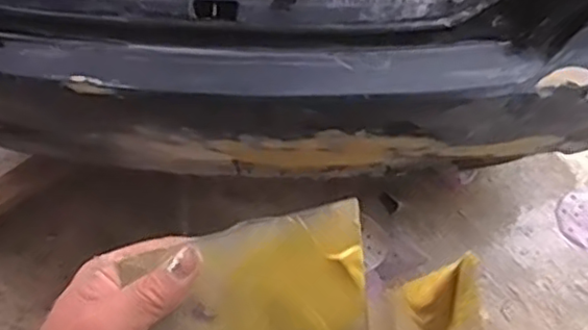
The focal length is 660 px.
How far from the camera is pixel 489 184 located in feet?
5.371

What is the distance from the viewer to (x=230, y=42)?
991 millimetres

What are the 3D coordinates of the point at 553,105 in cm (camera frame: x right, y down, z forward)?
(39.0, -9.0, 106.2)

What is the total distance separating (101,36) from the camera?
984mm

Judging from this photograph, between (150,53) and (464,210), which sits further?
(464,210)

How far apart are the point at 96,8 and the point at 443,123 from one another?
1.882ft

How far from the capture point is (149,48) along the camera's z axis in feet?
3.252

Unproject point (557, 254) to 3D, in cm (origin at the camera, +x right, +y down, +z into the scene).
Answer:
(58.9, 20.5, 157.0)

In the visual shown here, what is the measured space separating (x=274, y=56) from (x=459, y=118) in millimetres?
308

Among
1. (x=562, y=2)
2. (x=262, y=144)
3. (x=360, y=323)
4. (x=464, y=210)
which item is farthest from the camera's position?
(x=464, y=210)

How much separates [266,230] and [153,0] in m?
0.726

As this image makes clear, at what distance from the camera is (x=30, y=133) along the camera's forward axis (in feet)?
3.939

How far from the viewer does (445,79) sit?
39.90 inches

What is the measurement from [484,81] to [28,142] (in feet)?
2.736

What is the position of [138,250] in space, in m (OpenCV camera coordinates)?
(-0.091, 0.050, 0.371)

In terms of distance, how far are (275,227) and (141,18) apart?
72.1 centimetres

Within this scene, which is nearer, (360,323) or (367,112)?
(360,323)

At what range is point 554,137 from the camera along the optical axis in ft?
3.858

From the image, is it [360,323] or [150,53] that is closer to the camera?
[360,323]

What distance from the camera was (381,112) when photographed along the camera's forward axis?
103.9 centimetres

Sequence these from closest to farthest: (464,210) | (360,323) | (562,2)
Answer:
(360,323) → (562,2) → (464,210)

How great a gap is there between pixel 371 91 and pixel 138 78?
1.158 ft

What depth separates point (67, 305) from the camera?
1.152ft
